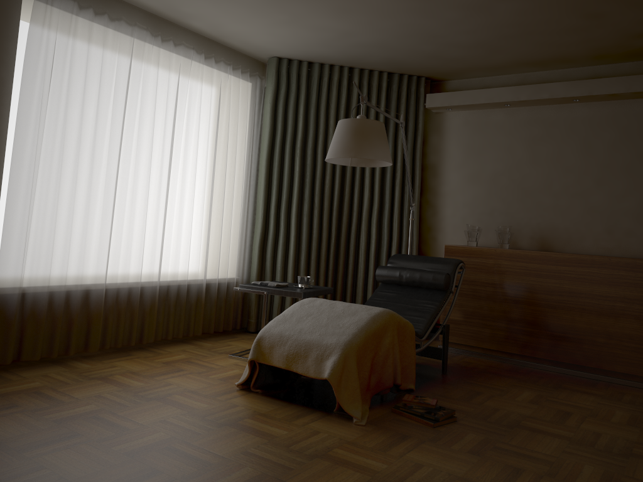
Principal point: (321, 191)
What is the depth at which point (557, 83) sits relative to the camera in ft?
15.0

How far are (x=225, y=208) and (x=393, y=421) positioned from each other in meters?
2.46

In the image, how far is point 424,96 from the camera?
5.38m

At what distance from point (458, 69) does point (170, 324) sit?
10.7 feet

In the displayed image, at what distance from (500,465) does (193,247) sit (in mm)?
2826

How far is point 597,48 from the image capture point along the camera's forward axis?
4.23 metres

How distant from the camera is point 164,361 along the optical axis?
12.1 ft

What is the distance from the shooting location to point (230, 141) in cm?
475

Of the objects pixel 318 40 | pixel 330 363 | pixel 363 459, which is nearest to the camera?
pixel 363 459

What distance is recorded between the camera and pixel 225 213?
4714mm

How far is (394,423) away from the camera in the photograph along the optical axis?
9.17 ft

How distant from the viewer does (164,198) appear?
415 centimetres

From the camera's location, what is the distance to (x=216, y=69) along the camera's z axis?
4.63 m

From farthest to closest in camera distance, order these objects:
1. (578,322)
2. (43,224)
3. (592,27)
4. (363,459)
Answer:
(578,322) > (592,27) > (43,224) > (363,459)

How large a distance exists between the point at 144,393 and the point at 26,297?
100 cm

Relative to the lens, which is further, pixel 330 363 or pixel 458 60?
pixel 458 60

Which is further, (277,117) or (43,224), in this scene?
(277,117)

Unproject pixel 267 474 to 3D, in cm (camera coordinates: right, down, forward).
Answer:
(-21, 108, 212)

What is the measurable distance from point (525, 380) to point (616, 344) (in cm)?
73

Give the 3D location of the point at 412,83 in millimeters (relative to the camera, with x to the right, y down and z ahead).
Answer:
(863, -1021, 5274)

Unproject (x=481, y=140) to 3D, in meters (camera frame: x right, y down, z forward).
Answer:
(1.48, -0.47, 5.13)

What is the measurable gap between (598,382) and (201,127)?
3.53m

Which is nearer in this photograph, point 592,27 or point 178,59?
point 592,27
